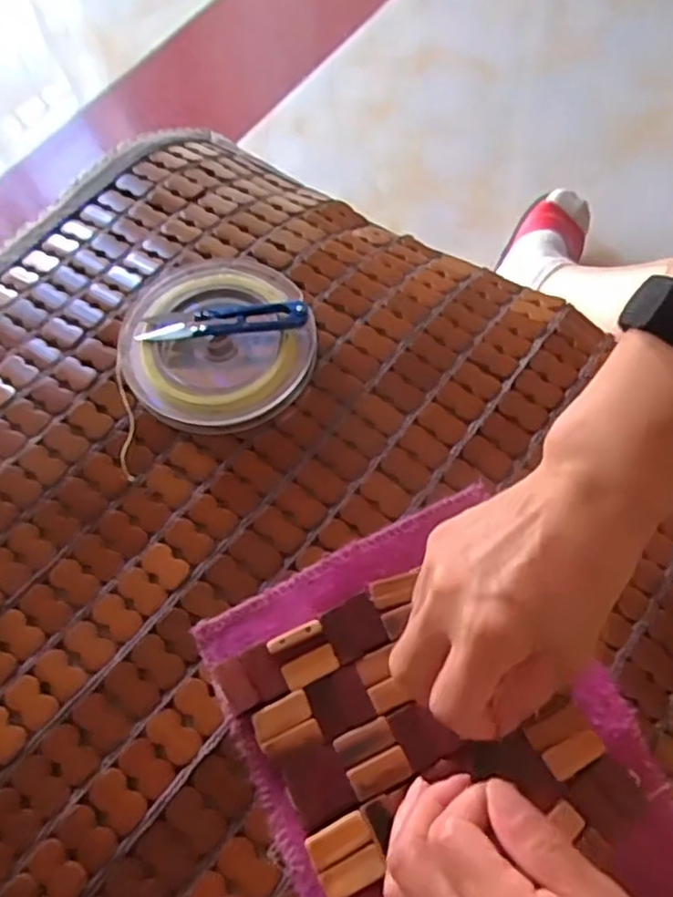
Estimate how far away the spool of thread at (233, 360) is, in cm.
43.2
